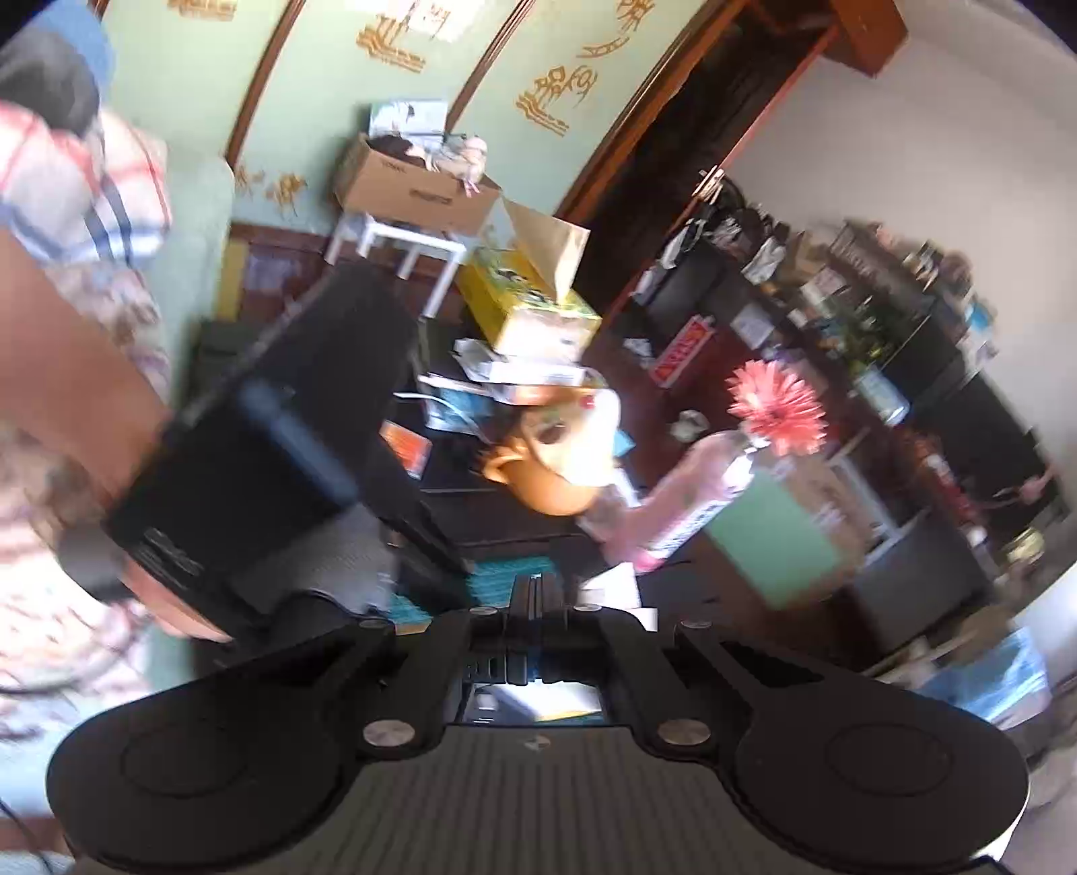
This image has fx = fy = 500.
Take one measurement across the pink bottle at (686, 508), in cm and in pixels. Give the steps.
Real size ≈ 6.1 cm
Opposite edges: (660, 481), (703, 526)
Size in the image = sqrt((703 - 660)^2 + (526 - 481)^2) = 62 px
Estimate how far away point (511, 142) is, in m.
1.569
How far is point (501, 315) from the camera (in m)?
0.458
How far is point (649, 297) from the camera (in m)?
2.431
